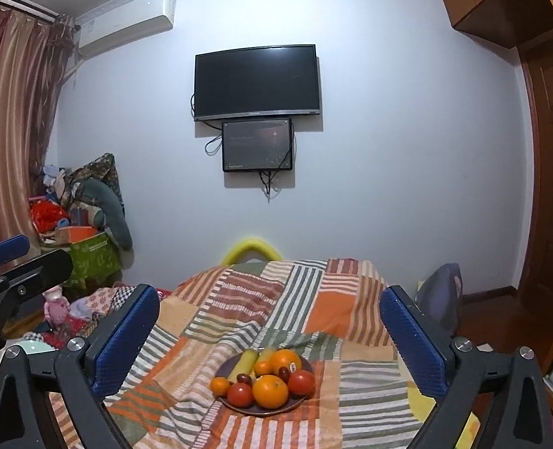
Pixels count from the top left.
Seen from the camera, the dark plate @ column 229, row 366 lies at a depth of 19.3 inches.
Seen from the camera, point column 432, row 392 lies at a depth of 2.7 inches.
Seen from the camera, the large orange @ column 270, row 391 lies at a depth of 14.9 inches.
